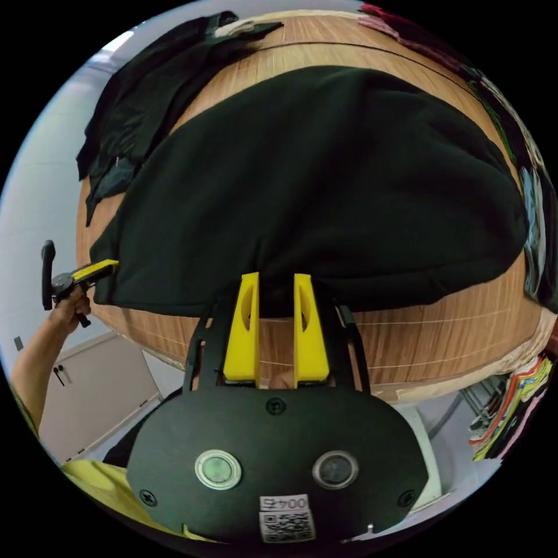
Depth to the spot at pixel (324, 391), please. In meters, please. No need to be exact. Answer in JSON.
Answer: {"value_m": 0.05}
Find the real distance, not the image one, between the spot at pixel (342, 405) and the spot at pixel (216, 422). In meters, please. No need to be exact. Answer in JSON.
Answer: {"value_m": 0.04}
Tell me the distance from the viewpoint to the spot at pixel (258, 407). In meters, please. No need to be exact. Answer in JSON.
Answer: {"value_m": 0.04}
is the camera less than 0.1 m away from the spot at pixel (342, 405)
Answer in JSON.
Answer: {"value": true}
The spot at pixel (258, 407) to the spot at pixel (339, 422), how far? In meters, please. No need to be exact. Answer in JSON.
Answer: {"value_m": 0.03}
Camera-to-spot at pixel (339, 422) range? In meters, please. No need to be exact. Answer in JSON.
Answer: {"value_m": 0.04}
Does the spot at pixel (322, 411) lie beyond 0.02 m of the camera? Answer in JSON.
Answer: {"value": true}
